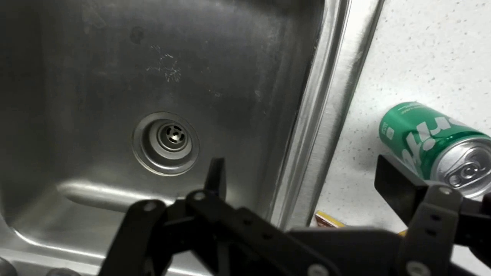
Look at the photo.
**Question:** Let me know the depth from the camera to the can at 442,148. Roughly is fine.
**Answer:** 0.21 metres, roughly.

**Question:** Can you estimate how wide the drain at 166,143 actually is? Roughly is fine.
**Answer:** Best guess: 0.12 metres.

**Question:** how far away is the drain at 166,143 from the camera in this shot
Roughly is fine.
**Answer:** Looks like 0.51 metres.

